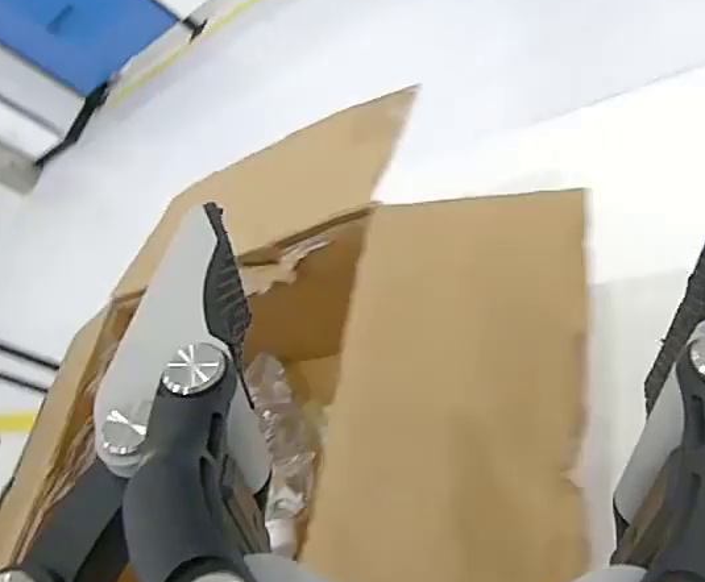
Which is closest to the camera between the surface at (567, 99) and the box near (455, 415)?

The box near (455, 415).

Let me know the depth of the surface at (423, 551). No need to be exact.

~0.29 m.

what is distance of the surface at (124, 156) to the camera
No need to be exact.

~3.78 m.

